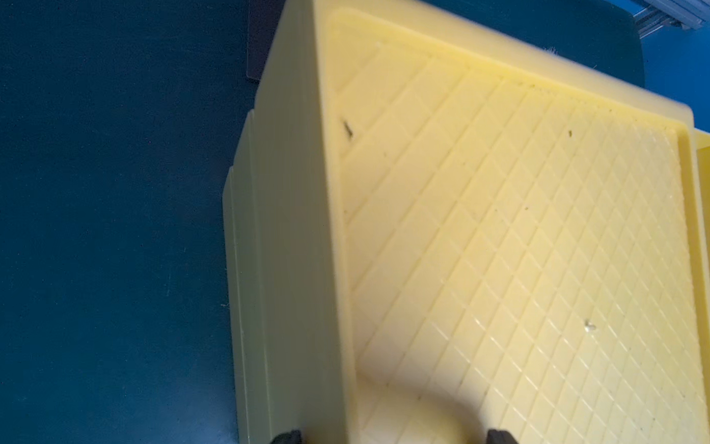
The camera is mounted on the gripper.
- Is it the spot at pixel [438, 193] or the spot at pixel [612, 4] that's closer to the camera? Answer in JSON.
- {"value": "spot at pixel [438, 193]"}
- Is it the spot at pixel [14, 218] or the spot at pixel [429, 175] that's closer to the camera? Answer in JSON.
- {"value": "spot at pixel [429, 175]"}
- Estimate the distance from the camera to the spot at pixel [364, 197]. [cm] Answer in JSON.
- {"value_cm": 8.0}
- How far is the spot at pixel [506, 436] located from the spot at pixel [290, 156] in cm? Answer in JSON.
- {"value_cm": 8.5}
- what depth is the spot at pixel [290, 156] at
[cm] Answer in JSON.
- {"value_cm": 9.0}
